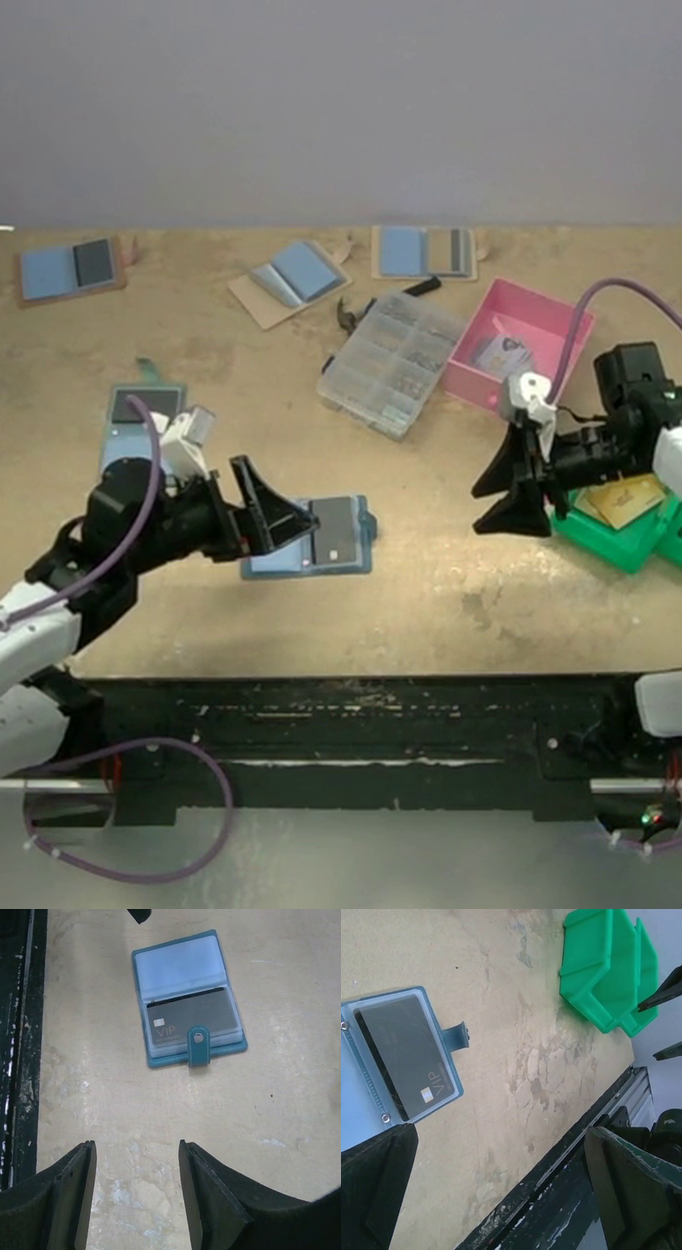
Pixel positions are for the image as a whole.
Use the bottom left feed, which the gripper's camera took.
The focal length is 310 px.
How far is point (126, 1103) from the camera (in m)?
0.323
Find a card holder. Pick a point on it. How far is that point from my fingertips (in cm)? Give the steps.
Where the fingertips would meet: at (136, 1159), depth ≈ 14.6 cm
Card holder: at (183, 973), depth ≈ 35.0 cm
Forward = object depth - fingertip depth = 35.0 - 14.6 = 20.4 cm
Right of the fingertips ≈ 5.0 cm
Down from the fingertips ≈ -16.1 cm
Total distance = √(forward² + right² + down²) = √(20.4² + 5.0² + (-16.1)²) = 26.5 cm
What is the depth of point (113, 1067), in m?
0.340
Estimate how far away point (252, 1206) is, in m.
0.065
